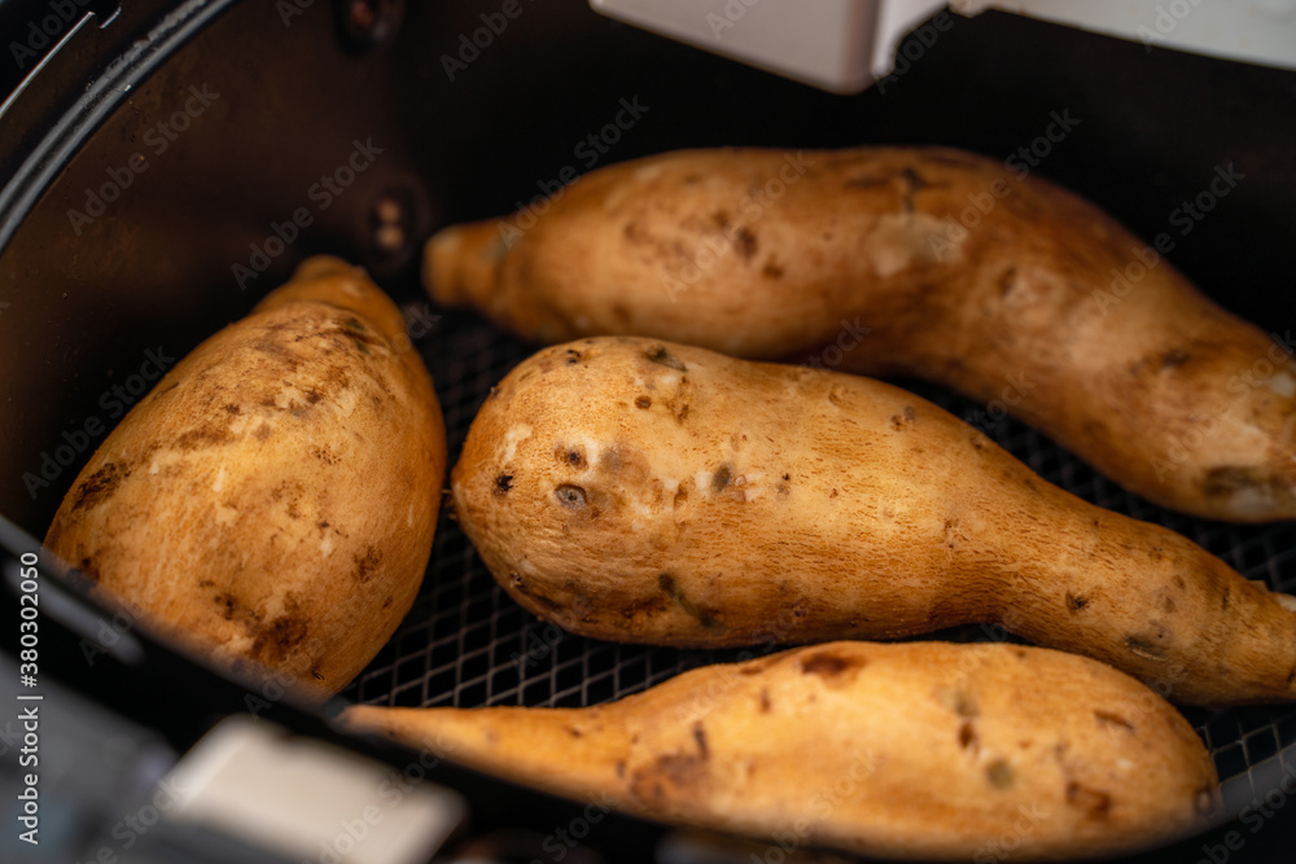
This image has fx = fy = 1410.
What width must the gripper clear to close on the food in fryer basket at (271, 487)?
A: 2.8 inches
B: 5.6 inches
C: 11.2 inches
A: 2.8 inches
